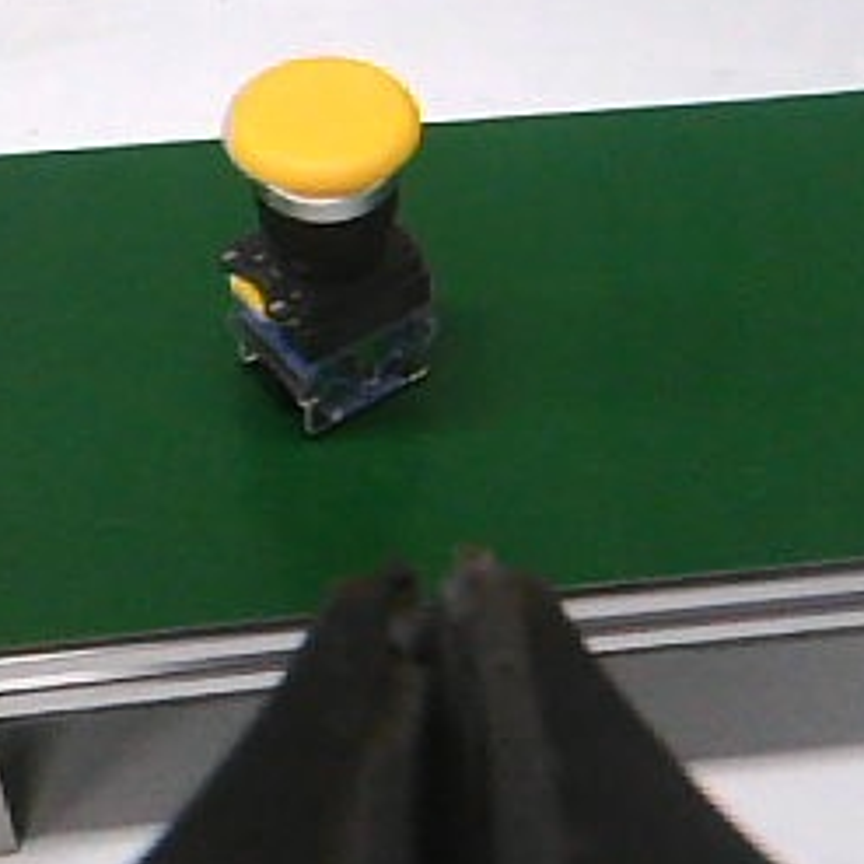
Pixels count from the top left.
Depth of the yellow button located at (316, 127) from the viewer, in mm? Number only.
324
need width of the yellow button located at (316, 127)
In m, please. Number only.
0.036
